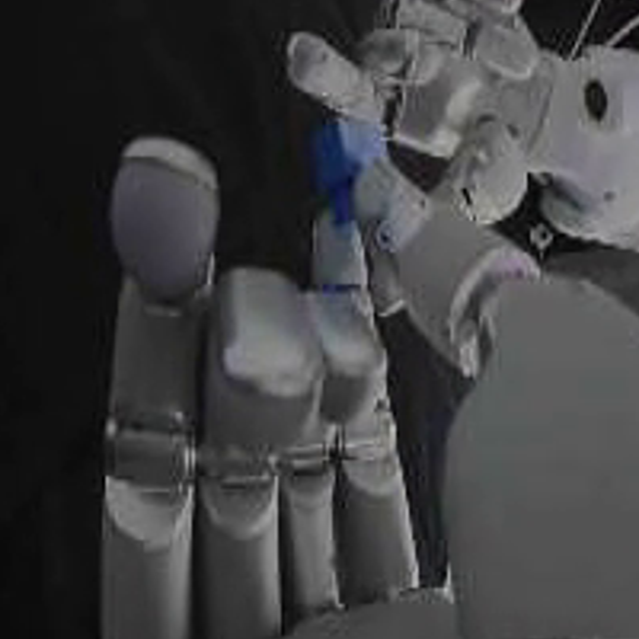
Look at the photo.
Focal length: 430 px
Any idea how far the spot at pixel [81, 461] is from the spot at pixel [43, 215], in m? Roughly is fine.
About 0.29 m
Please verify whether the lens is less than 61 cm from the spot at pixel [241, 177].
Nope
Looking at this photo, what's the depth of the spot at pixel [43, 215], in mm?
About 580 mm
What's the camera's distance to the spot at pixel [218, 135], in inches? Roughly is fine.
About 35 in
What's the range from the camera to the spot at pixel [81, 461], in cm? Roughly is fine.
About 59 cm
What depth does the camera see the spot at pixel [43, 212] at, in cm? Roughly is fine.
About 58 cm
